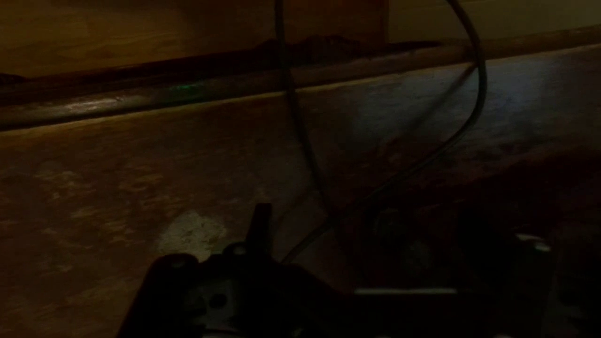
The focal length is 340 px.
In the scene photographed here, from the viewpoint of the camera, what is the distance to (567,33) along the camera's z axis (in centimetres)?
24.0

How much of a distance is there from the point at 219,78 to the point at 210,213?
0.292 ft

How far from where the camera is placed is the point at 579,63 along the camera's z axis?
0.243 meters

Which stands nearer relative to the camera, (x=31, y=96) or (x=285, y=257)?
(x=31, y=96)

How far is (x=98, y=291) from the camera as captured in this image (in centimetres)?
23.9

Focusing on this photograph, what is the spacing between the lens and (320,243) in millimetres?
260

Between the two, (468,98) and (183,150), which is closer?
(183,150)

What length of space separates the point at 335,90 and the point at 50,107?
0.165 m

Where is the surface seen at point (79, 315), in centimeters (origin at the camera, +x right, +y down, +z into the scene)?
(-15.7, 10.2, 24.3)

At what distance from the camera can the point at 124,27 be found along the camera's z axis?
0.983 m

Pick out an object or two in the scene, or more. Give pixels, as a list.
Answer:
- black cable [304,141]

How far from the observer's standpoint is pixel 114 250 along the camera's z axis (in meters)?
0.230

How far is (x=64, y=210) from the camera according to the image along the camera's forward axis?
21.3 cm

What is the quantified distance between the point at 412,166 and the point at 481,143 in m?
0.056

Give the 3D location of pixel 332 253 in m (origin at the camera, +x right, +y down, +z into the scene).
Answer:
(0.023, 0.064, 0.265)

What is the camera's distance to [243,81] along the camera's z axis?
0.697ft

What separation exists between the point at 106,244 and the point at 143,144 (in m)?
0.075

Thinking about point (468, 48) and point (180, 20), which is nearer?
point (468, 48)
